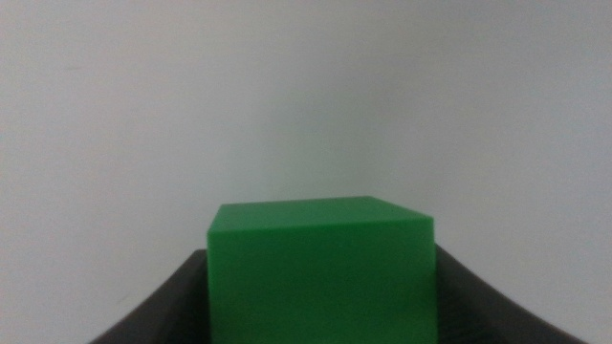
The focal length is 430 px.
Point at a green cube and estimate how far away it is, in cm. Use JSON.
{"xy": [321, 263], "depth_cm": 10.3}
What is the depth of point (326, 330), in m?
0.102
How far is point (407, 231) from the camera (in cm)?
10.7
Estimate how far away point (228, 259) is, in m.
0.099
